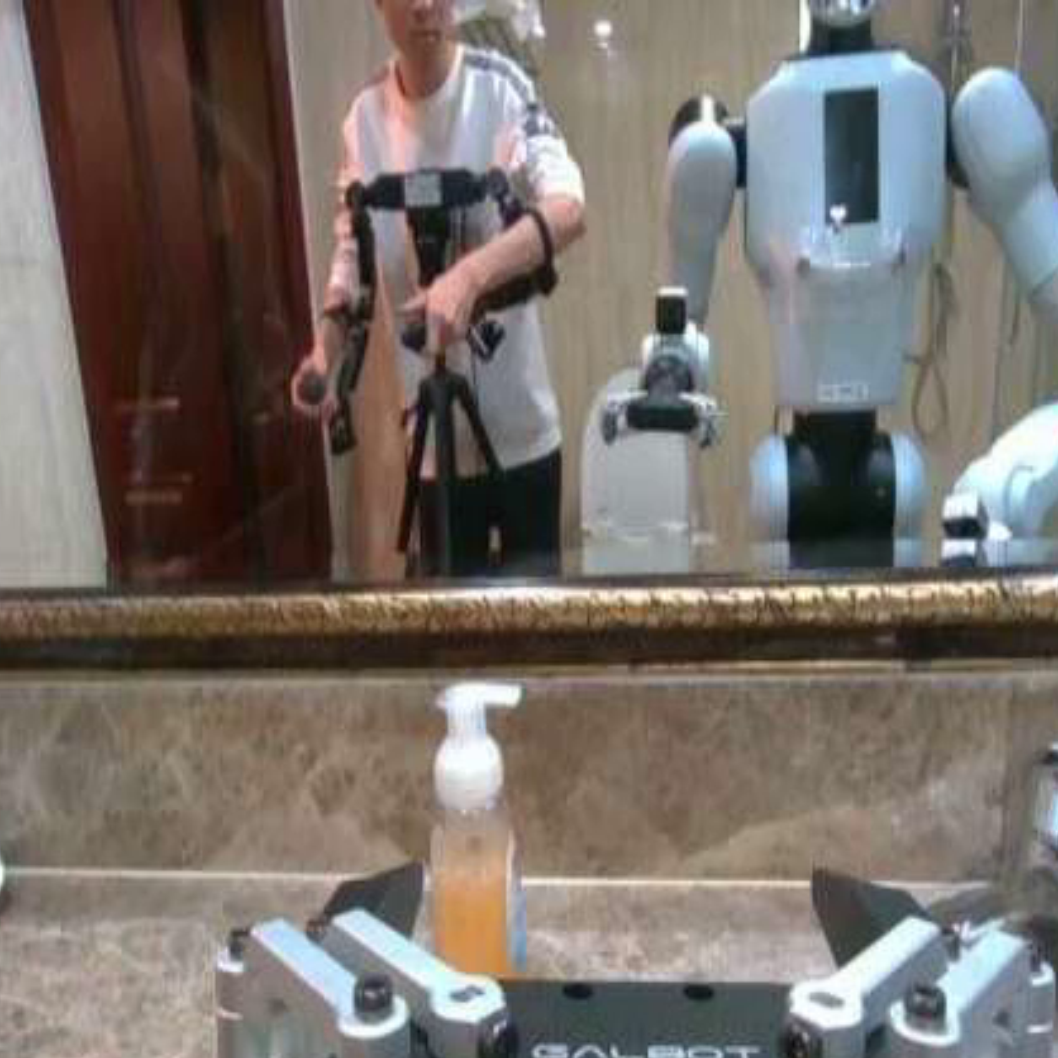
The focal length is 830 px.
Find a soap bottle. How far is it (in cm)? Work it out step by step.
Location: (479, 935)
Edges: (434, 830), (512, 830)
Size in the image = 512 - 434 = 78 px
Actual size ≈ 4.8 cm
Distance = focal length × actual size / size in the image = 830 × 4.8 / 78 = 51.1 cm
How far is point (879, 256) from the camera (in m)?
0.852
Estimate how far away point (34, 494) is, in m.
1.165
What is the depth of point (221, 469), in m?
1.985
